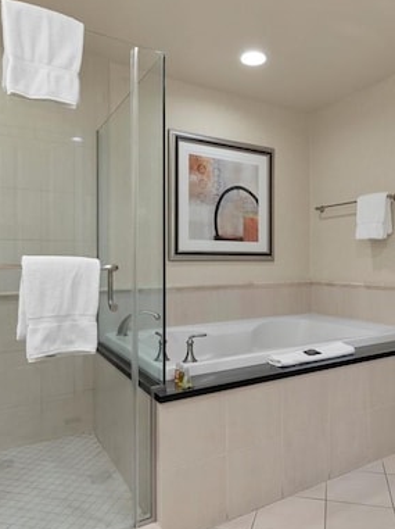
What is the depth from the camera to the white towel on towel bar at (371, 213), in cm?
274.0
